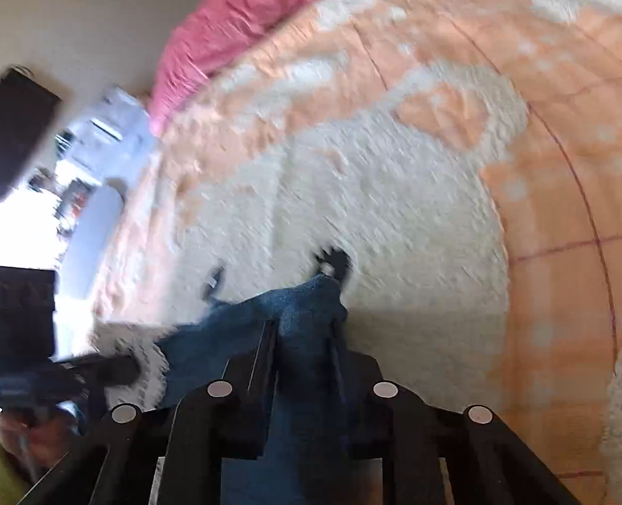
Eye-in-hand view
how far apart the denim at pixel (x=294, y=318) and the spot at (x=142, y=214)
Give it in metres. about 0.508 m
How far into the scene is the denim at pixel (x=294, y=318), counting from the camera? Give it in metres. about 0.121 m
What's the length of the vector from the spot at (x=31, y=226) to the spot at (x=333, y=301)? Give it in metres. about 1.831 m
Estimate the extra distance from the camera to the spot at (x=451, y=48) compared with the spot at (x=499, y=246). Give it in metres. about 0.058 m
